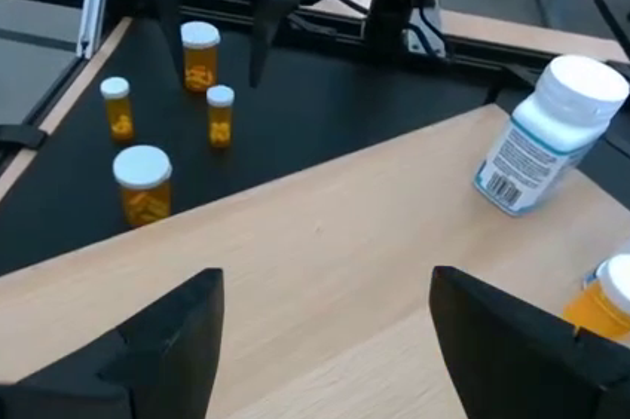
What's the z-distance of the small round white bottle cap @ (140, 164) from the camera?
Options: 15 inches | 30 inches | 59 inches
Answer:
15 inches
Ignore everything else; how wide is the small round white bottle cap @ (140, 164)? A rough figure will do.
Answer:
2 inches
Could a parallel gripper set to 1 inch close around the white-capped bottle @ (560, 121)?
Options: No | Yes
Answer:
No
